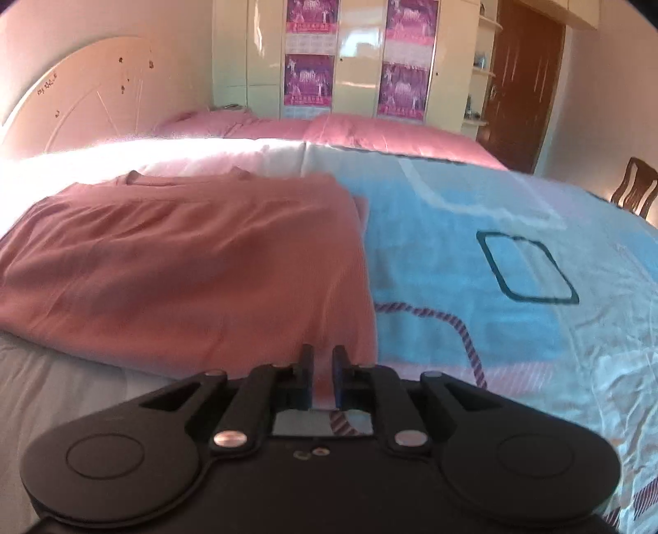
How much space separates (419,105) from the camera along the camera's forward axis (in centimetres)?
220.4

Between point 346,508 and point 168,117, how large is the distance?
227.0cm

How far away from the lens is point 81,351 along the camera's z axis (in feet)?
0.54

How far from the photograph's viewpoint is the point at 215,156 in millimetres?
434

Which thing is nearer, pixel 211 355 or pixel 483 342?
pixel 211 355

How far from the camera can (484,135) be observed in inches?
105.12

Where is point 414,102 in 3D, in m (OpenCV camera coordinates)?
(0.788, -1.503, 2.188)

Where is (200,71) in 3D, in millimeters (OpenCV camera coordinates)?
(-1005, -1732, 1943)

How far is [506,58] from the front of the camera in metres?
2.05

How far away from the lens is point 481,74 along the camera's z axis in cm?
219.3

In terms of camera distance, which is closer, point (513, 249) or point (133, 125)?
point (513, 249)

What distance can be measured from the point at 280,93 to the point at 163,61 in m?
1.04

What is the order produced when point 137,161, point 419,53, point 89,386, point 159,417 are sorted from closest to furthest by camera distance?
point 159,417
point 89,386
point 137,161
point 419,53

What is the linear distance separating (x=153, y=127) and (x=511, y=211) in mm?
1950

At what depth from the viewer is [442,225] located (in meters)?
0.32

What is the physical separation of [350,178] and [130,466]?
1.307 ft

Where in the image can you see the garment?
(302, 274)

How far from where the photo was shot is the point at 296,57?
6.475 ft
